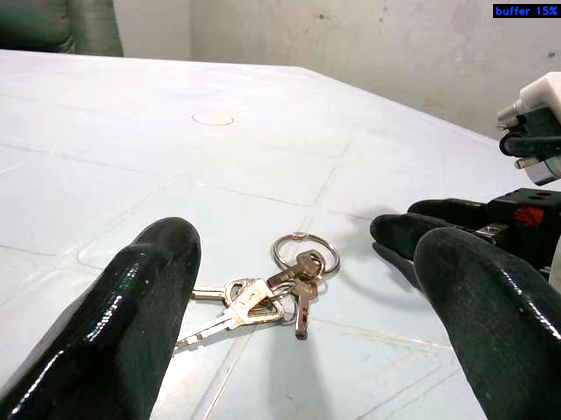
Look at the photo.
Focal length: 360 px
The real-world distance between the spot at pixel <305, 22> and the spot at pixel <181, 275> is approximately 102.7 centimetres.
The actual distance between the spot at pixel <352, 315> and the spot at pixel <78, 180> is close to 22.0 centimetres.
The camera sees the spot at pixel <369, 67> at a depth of 87.2 centimetres.
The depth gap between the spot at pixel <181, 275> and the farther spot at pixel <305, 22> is 88.1 centimetres.
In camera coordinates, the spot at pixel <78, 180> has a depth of 26.7 centimetres.
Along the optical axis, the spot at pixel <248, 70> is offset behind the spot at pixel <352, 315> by 56.2 centimetres.
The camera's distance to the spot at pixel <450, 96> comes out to 80.9 centimetres.
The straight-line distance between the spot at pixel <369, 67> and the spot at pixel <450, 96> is 20.3 centimetres.
